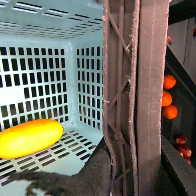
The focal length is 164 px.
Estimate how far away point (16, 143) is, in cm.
27.3
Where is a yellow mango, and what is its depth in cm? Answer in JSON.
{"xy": [26, 137], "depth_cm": 28.2}
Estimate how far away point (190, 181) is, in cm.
6.0
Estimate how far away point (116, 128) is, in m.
0.080
